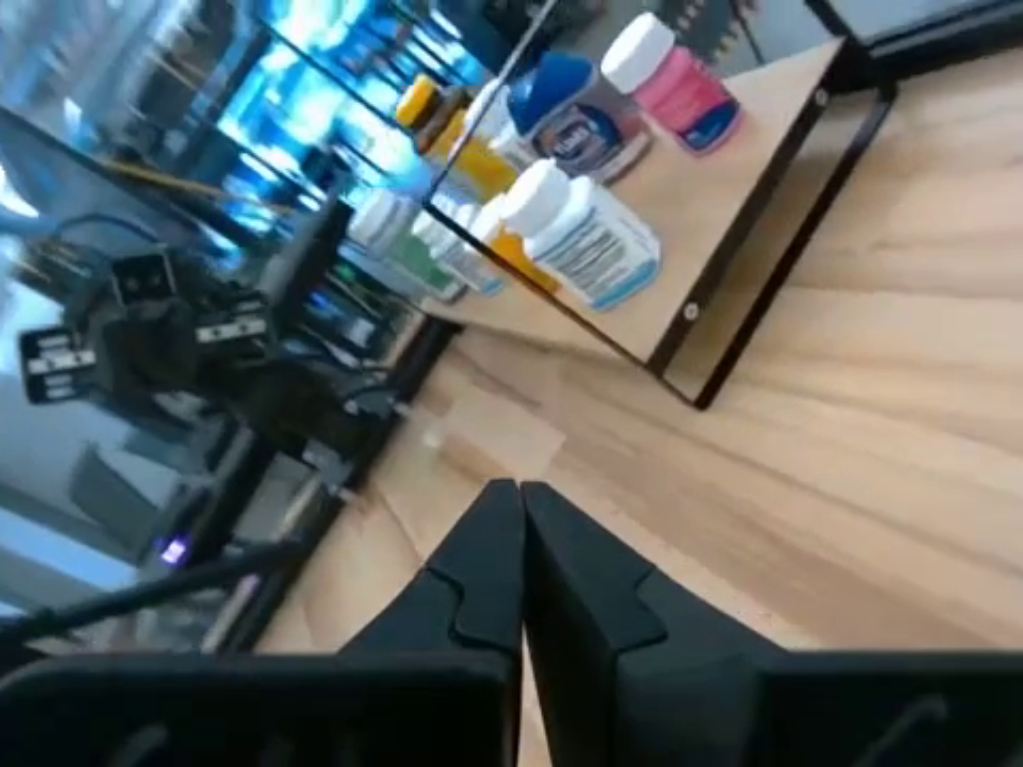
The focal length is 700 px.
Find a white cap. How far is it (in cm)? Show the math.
Position in the image: (533, 203)
Edges: (508, 226), (562, 172)
Size in pixels = √((562 - 508)² + (226 - 172)²) = 76 px
Real size ≈ 4.0 cm
Distance = focal length × real size / size in pixels = 700 × 4.0 / 76 = 36.8 cm
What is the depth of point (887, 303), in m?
0.304
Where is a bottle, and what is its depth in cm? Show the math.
Position in the image: (651, 67)
Edges: (647, 112), (699, 59)
Size in pixels = √((699 - 647)² + (112 - 59)²) = 74 px
Real size ≈ 3.8 cm
Distance = focal length × real size / size in pixels = 700 × 3.8 / 74 = 35.9 cm
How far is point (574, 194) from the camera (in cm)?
37.0
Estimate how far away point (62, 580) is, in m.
3.857
